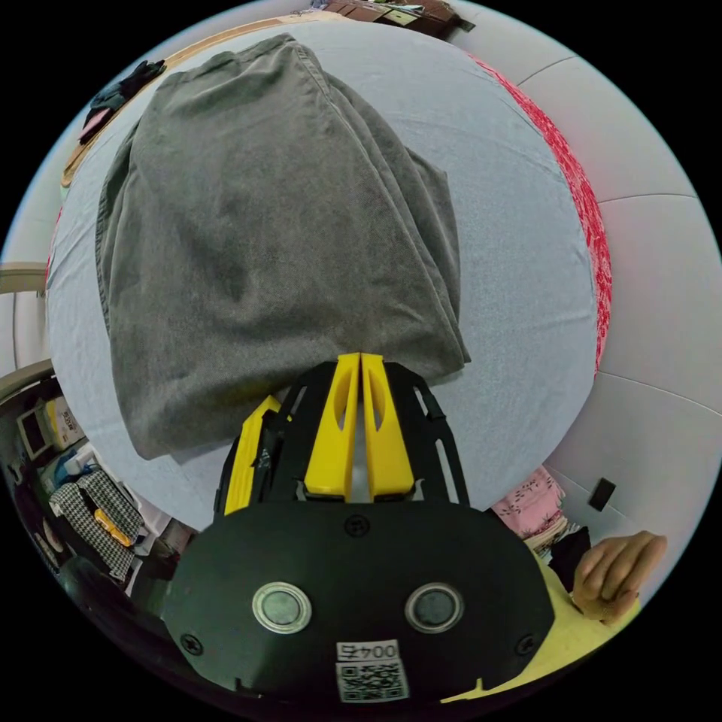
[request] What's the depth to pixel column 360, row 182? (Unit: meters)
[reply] 0.190
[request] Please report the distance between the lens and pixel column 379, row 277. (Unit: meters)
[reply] 0.232
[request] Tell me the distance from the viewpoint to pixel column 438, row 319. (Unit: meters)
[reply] 0.233
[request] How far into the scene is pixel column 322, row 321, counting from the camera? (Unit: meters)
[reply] 0.237
